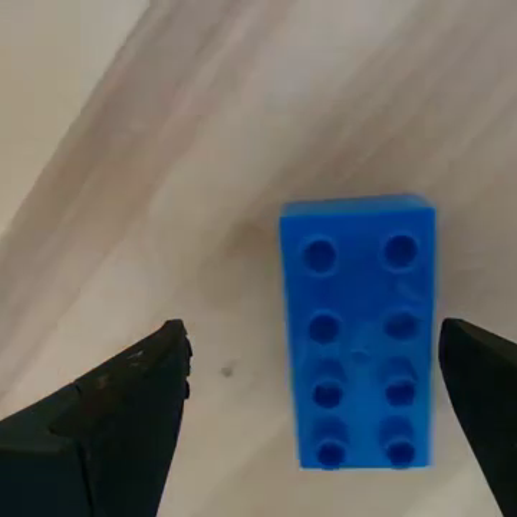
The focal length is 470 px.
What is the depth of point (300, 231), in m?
0.10
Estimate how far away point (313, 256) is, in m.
0.10
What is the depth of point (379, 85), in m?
0.11
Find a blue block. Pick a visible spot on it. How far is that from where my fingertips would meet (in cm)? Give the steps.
Where the fingertips would meet: at (311, 344), depth ~ 11.0 cm
Blue block: at (358, 243), depth ~ 9.5 cm
Ahead = object depth - fingertip depth = 9.5 - 11.0 = -1.5 cm
Right of the fingertips ~ 0.8 cm
Down from the fingertips ~ -2.3 cm
Distance = sqrt(ahead**2 + right**2 + down**2) = sqrt((-1.5)**2 + 0.8**2 + (-2.3)**2) = 2.9 cm
